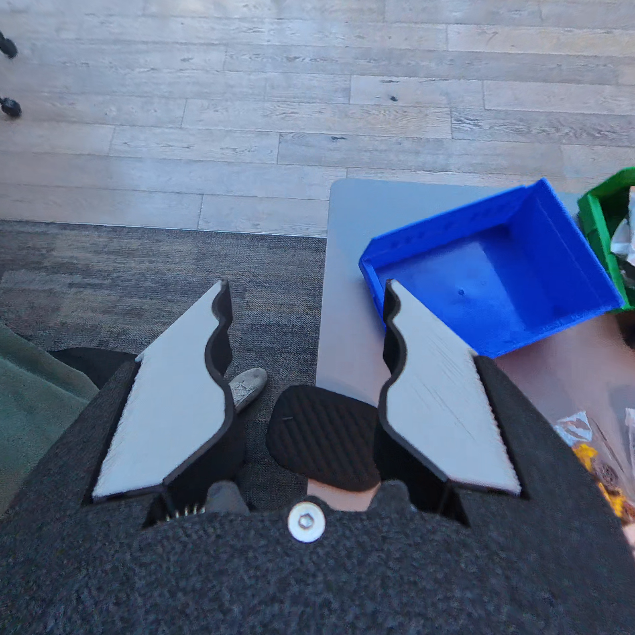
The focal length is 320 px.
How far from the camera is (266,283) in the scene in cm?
127.4

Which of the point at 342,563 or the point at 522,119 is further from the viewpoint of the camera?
the point at 522,119

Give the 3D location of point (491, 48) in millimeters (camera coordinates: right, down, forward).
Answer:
(812, -1265, 1527)

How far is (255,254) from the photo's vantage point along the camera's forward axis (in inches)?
51.17

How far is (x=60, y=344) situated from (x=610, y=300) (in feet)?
5.226

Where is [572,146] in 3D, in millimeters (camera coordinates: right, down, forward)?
(1089, -733, 1405)

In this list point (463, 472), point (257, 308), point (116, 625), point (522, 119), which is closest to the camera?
point (116, 625)

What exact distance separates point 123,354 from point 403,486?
0.658 meters

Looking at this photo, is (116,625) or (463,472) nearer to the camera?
(116,625)

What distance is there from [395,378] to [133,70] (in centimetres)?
206.1

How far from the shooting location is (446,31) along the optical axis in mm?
1553

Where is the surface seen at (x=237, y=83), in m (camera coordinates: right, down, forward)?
(-0.377, -1.093, 1.487)

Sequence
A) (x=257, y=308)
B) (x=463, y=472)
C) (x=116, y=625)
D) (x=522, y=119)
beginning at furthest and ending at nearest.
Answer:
(x=522, y=119), (x=257, y=308), (x=463, y=472), (x=116, y=625)

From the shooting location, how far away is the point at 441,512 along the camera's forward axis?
0.216 ft

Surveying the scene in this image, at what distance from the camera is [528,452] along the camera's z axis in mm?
68

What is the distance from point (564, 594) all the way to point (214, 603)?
0.164 ft

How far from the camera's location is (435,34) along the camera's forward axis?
1.549 m

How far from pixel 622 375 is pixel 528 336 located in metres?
0.200

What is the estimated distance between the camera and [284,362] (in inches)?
47.52

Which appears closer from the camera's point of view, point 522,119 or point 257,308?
point 257,308

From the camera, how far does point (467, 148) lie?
4.606 ft

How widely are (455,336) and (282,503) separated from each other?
1.192 meters

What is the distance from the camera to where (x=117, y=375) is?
8.3 cm
